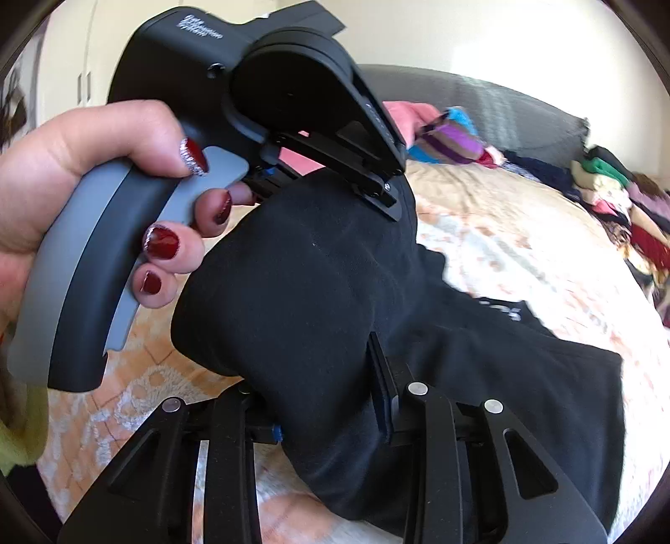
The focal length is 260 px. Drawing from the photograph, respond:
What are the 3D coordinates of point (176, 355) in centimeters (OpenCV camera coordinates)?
(-13.2, 6.8, 18.1)

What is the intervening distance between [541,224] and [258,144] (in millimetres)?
754

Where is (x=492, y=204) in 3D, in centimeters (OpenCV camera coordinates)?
(42.7, -18.9, 57.5)

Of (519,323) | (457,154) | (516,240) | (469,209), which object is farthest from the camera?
(457,154)

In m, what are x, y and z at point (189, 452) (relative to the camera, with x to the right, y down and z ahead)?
(-0.044, 0.054, 0.055)

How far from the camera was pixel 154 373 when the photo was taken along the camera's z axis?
0.16 meters

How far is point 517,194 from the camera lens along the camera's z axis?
0.74m

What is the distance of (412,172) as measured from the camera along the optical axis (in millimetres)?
740

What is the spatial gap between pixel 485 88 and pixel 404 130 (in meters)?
1.28

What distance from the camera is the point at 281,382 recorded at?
0.261ft

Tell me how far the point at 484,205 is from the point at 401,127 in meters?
0.41

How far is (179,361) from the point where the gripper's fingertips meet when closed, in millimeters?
142

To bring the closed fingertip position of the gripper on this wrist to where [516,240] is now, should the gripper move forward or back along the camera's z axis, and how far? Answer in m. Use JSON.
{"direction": "forward", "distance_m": 0.266}

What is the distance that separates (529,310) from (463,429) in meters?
0.23

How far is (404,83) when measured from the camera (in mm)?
1480

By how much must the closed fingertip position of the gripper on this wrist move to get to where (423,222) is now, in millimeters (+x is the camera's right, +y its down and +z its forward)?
(153, -126, 282)

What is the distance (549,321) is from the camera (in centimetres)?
23.1

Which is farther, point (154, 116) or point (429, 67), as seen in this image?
point (429, 67)

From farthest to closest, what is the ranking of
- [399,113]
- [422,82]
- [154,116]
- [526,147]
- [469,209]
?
[422,82] > [526,147] > [399,113] > [469,209] > [154,116]

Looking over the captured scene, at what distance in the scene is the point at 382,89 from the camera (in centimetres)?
156.6

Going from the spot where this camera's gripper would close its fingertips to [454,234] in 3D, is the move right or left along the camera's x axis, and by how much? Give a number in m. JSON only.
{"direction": "right", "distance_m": 0.198}

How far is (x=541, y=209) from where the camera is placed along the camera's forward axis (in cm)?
64.5

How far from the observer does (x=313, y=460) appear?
8.5 centimetres

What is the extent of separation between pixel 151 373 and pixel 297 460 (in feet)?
0.51

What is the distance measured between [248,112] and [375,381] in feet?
0.34

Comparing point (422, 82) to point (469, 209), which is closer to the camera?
point (469, 209)
